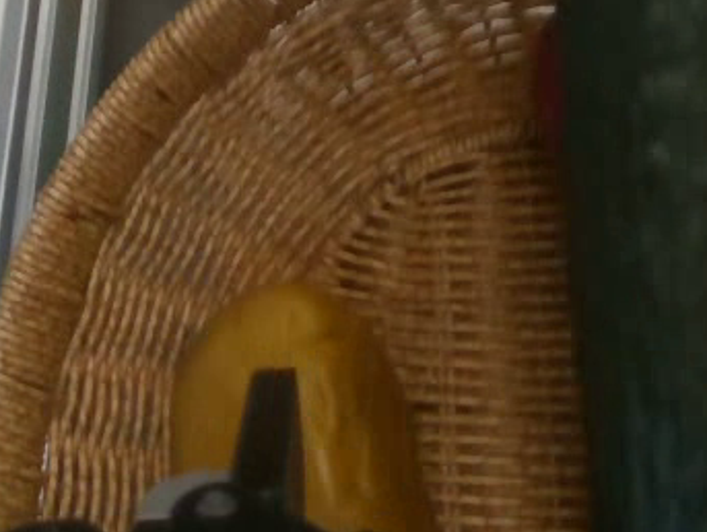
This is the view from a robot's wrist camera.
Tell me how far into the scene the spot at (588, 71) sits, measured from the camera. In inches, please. Close to 9.9 inches.
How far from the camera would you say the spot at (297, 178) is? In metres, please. About 0.352 metres.
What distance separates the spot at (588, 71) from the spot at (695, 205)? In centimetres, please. My estimate is 3.4 centimetres.
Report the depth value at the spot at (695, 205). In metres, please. 0.245 metres, roughly.
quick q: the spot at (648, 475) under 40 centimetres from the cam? Yes.
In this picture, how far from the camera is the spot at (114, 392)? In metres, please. Roughly 0.343 metres.
